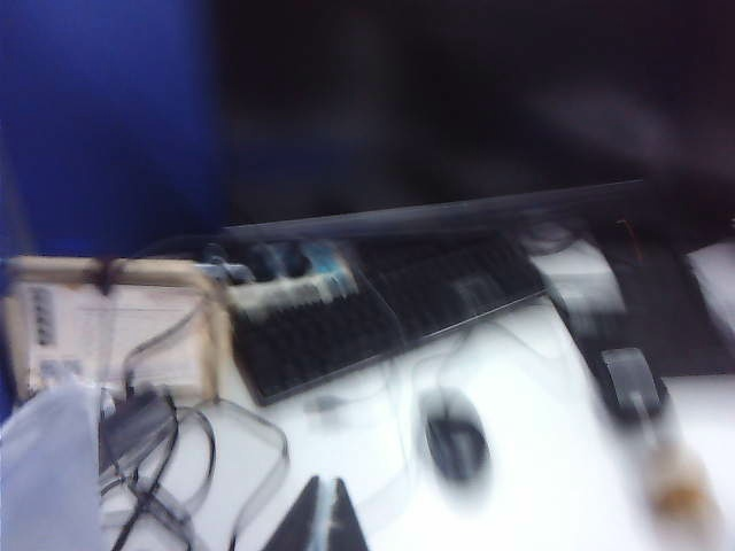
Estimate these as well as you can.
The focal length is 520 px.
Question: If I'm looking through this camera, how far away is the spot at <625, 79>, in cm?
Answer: 62.5 cm.

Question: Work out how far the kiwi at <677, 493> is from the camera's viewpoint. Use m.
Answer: 0.540 m.

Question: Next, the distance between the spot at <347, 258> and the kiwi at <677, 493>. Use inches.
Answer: 19.7 in.

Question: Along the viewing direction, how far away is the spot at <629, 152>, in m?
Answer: 0.695 m.

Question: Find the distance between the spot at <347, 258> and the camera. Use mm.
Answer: 787 mm.

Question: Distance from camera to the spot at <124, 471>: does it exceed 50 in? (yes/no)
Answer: No.

